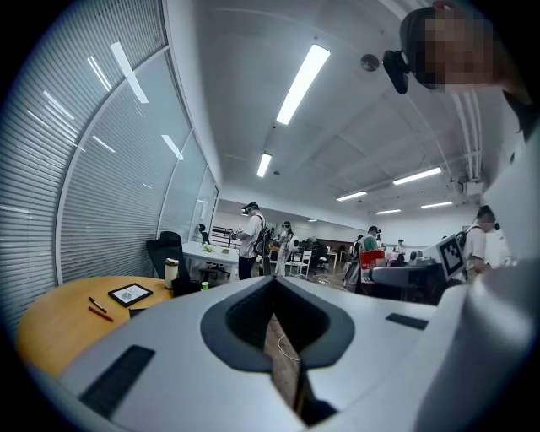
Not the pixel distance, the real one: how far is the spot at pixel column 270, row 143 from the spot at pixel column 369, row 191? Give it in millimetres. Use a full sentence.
The estimated distance from the spot at pixel column 369, row 191 to the spot at pixel column 270, row 143 is 4106 mm.
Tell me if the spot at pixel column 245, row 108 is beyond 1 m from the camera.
Yes
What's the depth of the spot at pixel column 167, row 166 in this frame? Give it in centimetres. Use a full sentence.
From where the picture was taken, the spot at pixel column 167, row 166 is about 111.3 cm away.
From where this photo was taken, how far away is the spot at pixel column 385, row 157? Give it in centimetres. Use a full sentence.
In this image, the depth of the spot at pixel column 385, row 157 is roughly 266.1 cm.
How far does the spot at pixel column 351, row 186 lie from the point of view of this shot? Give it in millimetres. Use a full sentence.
From the lens, the spot at pixel column 351, row 186 is about 4537 mm away.
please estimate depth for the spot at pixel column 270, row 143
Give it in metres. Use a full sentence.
The camera is separated from the spot at pixel column 270, row 143 by 3.266 m.
